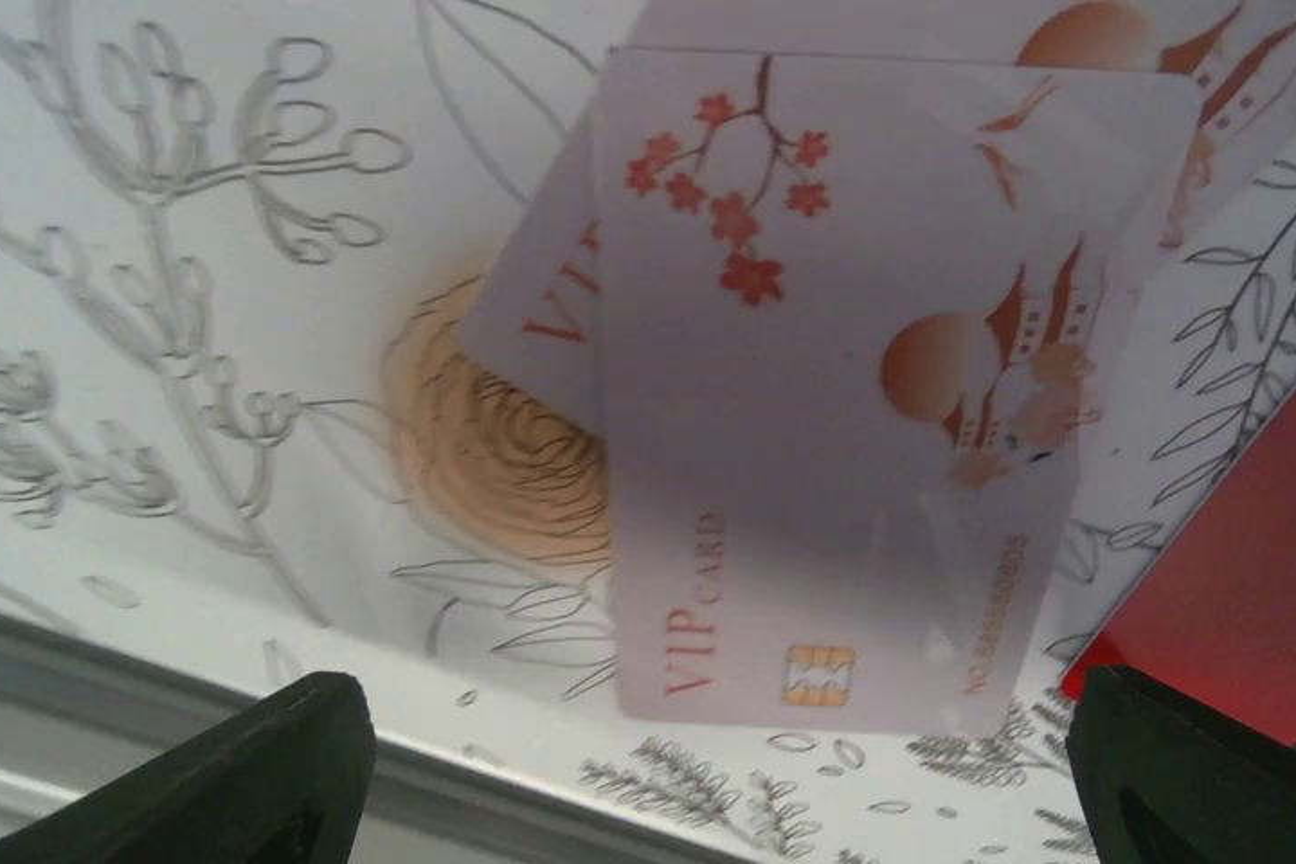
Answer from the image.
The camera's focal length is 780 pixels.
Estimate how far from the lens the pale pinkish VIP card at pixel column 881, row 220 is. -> Approximately 7.5 cm.
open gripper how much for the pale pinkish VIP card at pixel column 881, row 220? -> That'd be about 5.4 cm.
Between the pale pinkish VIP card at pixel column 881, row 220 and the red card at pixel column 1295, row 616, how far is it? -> approx 7.5 cm
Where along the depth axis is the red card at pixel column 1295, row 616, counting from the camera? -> The depth is 9.7 cm.
